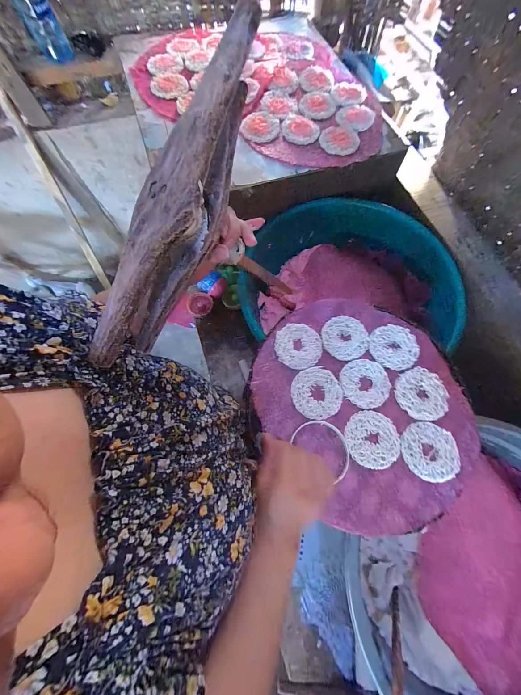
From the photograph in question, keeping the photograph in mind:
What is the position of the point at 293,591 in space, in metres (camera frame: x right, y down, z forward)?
(0.062, 0.437, 0.490)

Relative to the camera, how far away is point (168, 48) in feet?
2.104

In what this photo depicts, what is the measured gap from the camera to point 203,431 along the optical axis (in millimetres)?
302

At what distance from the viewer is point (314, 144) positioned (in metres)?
0.528

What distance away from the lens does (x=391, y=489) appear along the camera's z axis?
0.372m

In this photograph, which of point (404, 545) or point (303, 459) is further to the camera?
point (404, 545)

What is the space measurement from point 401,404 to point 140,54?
0.976 m

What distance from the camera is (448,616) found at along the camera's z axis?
1.319 feet

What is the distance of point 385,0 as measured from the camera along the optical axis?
26.68 inches

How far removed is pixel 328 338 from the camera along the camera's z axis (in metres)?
0.459

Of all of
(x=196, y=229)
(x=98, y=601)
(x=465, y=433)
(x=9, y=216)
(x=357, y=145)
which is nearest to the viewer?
(x=98, y=601)

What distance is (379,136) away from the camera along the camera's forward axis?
0.530 m

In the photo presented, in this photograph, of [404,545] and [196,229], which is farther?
[404,545]

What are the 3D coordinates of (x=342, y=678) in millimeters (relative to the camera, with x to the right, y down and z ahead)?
(136, 535, 444)

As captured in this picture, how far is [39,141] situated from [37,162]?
0.220 ft

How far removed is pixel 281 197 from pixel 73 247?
4.083 ft

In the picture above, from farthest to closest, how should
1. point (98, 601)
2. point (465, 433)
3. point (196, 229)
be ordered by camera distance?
point (465, 433)
point (196, 229)
point (98, 601)

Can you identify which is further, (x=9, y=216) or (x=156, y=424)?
(x=9, y=216)

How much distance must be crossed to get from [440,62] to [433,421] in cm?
85.2

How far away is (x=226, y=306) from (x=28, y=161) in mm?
931

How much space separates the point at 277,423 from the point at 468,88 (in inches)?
33.27

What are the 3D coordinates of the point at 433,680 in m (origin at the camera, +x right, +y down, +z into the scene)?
(0.252, 0.477, 0.387)

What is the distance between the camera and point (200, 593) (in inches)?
8.78
